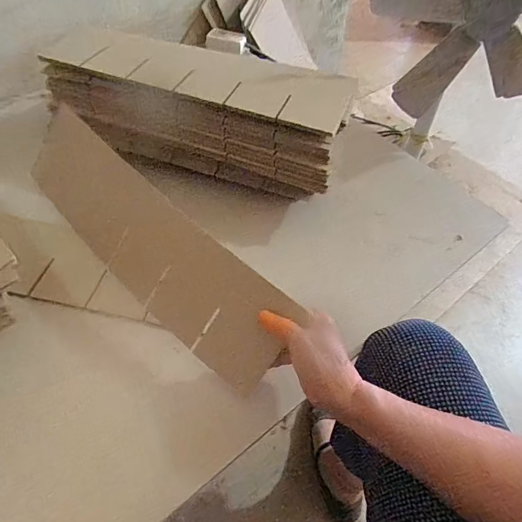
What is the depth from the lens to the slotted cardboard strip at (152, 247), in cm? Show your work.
Opposite edges: (38, 154), (281, 361)
Physical size across the line of sight ≈ 37.2 cm
Size in pixels = √((281 − 38)² + (361 − 154)²) = 319 px
Focal length ≈ 380 px
Distance = focal length × physical size / size in pixels = 380 × 37.2 / 319 = 44.3 cm
